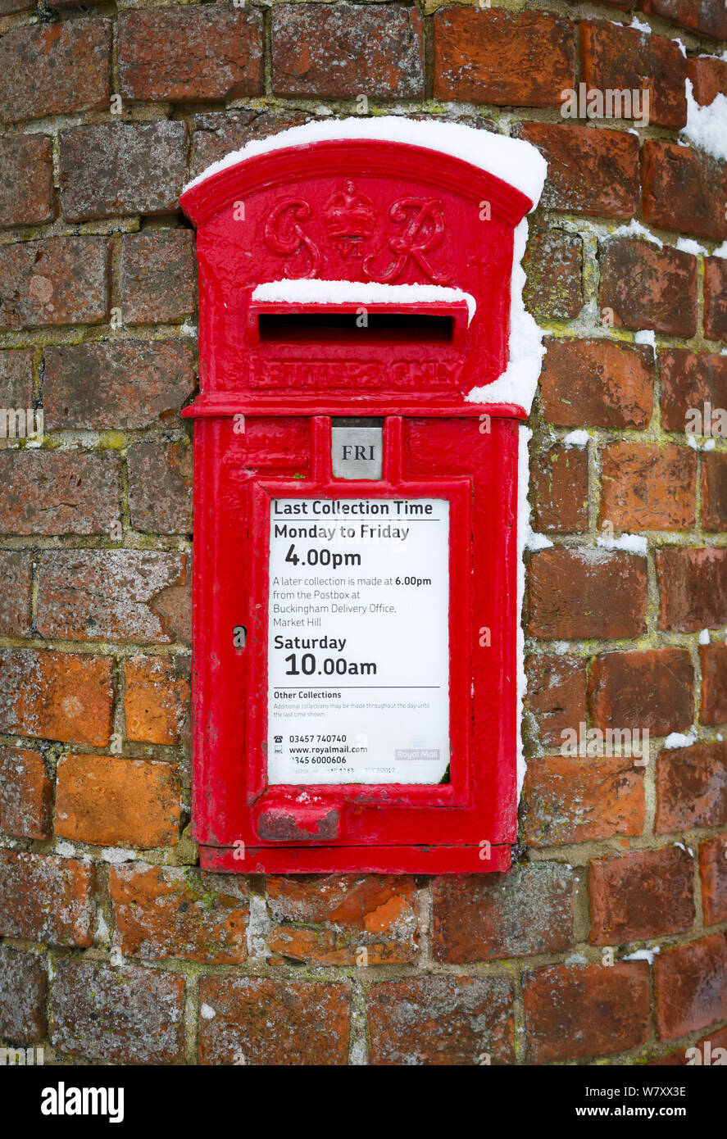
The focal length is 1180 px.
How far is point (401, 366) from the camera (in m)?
0.827
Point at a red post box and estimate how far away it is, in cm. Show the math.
Location: (358, 500)
Edge pixels: (347, 870), (370, 124)
Span in pixels = √((370 - 347)² + (870 - 124)²) = 746 px
True span ≈ 52.2 cm
Distance = focal length · true span / span in pixels = 1180 · 52.2 / 746 = 82.6 cm
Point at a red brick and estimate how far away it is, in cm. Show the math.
Location: (117, 384)
Edge pixels: (43, 394), (194, 374)
Span in pixels = √((194 - 43)² + (394 - 374)²) = 152 px
True span ≈ 11.3 cm
Distance = focal length · true span / span in pixels = 1180 · 11.3 / 152 = 87.7 cm
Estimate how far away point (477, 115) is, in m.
0.867
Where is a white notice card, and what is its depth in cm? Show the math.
Location: (359, 642)
Edge pixels: (356, 782), (364, 498)
Span in pixels = √((364 - 356)² + (782 - 498)²) = 284 px
True span ≈ 19.9 cm
Distance = focal length · true span / span in pixels = 1180 · 19.9 / 284 = 82.7 cm
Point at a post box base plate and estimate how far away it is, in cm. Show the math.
Location: (355, 858)
Edge pixels: (199, 858), (510, 858)
Span in pixels = 510 - 199 = 311 px
True span ≈ 22.0 cm
Distance = focal length · true span / span in pixels = 1180 · 22.0 / 311 = 83.5 cm
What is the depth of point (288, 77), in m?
0.854
